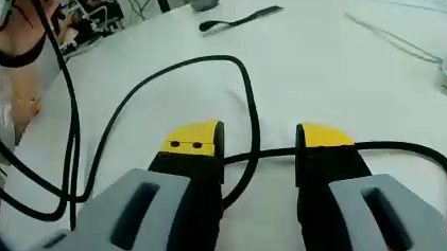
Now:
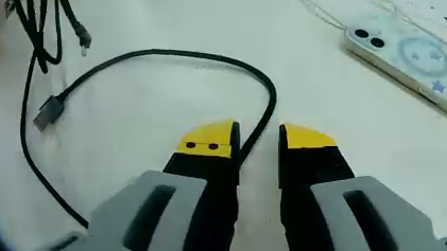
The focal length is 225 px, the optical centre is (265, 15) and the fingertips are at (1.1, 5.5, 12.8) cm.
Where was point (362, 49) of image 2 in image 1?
out of view
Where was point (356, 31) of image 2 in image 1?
out of view
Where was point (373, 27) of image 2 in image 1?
out of view
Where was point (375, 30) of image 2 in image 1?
out of view
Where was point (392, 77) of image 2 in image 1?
out of view
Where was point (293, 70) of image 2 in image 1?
[390, 117]
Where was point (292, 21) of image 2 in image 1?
[375, 62]
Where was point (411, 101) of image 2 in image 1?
out of view
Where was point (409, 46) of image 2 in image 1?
out of view
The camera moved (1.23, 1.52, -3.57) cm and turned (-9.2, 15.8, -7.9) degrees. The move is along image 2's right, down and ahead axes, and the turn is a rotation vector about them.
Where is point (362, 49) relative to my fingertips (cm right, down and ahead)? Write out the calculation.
Same point in image 1: out of view, so can't triangulate
Depth by eye: about 17.9 cm
Right of the camera: about 8.3 cm
Down from the camera: about 2.9 cm
Offset = (right, down, depth) - fingertips = (8.3, 2.9, 17.9) - (1.1, 5.5, 12.8) = (7.2, -2.6, 5.1) cm
Is that point where the fingertips would close? no
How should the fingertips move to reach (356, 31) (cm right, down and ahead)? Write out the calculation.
Same point in image 1: out of view, so can't triangulate
Depth by eye: about 19.7 cm
Right of the camera: about 8.4 cm
Down from the camera: about 1.5 cm
Offset = (right, down, depth) - fingertips = (8.4, 1.5, 19.7) - (1.1, 5.5, 12.8) = (7.3, -4.0, 6.9) cm
Is that point where the fingertips would close? no
